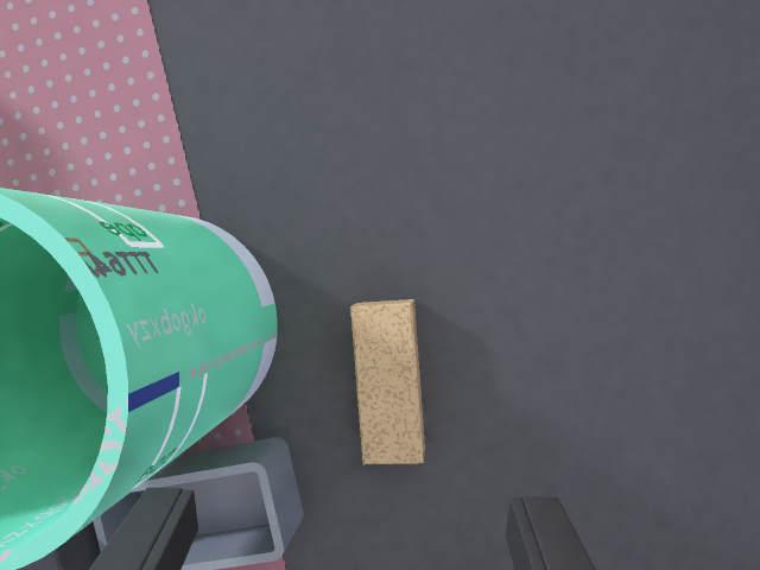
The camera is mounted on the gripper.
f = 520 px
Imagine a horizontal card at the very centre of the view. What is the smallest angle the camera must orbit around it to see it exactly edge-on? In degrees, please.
82

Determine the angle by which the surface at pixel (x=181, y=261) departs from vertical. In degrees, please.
0

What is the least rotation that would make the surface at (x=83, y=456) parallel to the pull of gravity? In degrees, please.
0

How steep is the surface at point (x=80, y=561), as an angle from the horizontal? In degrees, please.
90

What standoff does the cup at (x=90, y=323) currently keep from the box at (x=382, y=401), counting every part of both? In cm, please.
3.1

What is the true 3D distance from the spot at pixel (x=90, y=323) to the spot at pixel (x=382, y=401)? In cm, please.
11.7

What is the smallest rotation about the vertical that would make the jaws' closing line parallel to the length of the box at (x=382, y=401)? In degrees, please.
84

